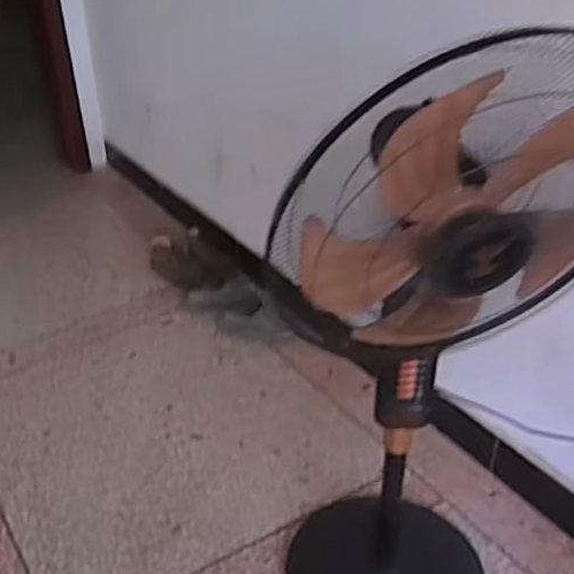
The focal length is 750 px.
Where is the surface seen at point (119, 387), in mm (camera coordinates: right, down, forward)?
(-503, 299, 2191)

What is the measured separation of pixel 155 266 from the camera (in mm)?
2712

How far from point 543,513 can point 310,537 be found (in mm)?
533

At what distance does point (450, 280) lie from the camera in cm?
95.3

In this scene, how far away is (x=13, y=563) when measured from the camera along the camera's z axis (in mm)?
1646

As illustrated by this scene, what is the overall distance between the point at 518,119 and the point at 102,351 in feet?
5.495

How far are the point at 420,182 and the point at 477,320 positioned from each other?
29.7cm

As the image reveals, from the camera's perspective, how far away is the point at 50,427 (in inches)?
81.07

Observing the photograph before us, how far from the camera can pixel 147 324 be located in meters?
2.434

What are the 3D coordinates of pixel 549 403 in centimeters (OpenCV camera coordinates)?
(55.8, 25.7, 171.8)

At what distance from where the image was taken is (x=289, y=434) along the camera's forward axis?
6.760 ft

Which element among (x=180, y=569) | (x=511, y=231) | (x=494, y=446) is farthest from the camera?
(x=494, y=446)

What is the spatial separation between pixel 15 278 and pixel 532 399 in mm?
1910

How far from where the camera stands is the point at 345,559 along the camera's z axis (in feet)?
5.504

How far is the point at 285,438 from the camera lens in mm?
2042

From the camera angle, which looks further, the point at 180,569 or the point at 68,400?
the point at 68,400

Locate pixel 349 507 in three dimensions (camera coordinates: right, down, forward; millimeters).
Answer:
(140, 514, 1747)

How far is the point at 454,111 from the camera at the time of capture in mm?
845

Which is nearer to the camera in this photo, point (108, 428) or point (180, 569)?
point (180, 569)

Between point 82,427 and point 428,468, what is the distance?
3.103 ft

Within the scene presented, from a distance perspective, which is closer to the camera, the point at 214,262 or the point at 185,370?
the point at 185,370

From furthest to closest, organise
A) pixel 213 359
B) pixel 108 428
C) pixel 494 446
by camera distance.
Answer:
pixel 213 359, pixel 108 428, pixel 494 446

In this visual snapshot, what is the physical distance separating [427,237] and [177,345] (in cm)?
150.5
